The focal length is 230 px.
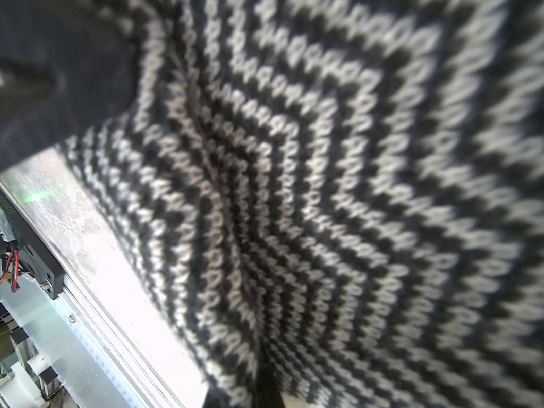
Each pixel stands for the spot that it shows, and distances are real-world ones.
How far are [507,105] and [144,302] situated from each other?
0.210 meters

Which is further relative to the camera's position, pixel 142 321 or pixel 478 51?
pixel 142 321

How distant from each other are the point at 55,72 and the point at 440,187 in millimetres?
89

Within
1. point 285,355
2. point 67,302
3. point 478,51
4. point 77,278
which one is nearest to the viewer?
point 478,51

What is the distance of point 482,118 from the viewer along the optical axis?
0.050 metres

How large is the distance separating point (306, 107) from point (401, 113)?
0.065 ft

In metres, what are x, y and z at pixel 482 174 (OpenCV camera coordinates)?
(0.043, -0.006, 0.053)

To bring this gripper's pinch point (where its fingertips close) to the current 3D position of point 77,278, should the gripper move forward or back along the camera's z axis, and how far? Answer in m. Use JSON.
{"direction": "forward", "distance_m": 0.121}

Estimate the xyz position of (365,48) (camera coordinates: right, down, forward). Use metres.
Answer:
(0.019, -0.030, 0.051)

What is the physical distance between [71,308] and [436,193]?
361mm

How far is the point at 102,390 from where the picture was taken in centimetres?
30.9

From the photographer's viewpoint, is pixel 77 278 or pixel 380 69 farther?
pixel 77 278

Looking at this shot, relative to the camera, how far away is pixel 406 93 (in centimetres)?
5.2

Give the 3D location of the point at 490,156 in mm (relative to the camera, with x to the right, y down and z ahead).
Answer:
(43, -9, 52)

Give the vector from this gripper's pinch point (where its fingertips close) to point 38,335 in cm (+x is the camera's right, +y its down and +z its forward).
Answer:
(-44.7, 18.8, 29.7)

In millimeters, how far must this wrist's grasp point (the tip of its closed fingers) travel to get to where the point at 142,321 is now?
143

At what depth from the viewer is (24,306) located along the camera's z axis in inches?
14.24

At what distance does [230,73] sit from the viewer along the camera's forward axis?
6.0 cm

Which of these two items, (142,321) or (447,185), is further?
(142,321)

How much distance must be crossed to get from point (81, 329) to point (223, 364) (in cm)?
31.2

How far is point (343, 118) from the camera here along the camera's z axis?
5.6 centimetres

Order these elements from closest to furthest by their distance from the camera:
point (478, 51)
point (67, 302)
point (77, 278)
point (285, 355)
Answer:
point (478, 51) < point (285, 355) < point (77, 278) < point (67, 302)

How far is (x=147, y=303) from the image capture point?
16.8 cm

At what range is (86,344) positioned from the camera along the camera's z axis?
26.7 cm

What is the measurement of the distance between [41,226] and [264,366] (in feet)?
0.908

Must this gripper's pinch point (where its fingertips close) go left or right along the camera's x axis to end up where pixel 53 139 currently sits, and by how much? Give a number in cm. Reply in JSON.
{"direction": "left", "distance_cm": 4.6}

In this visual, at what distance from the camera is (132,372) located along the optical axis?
23.1cm
